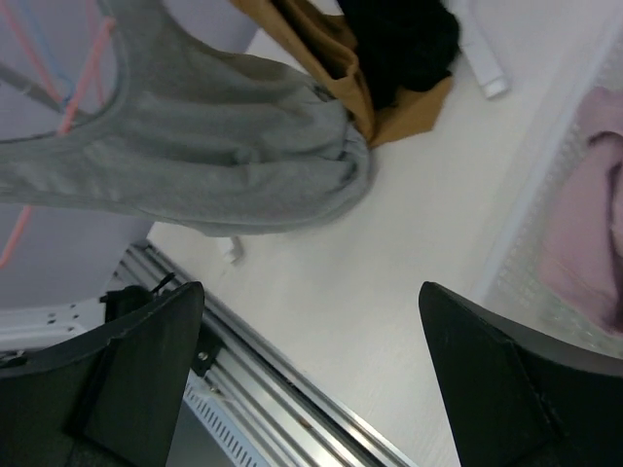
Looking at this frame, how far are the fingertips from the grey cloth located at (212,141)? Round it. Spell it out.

Thirty-five centimetres.

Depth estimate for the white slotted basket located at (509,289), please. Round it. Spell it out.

Thirty-four centimetres.

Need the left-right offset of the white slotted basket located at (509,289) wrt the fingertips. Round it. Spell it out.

Right eighteen centimetres.

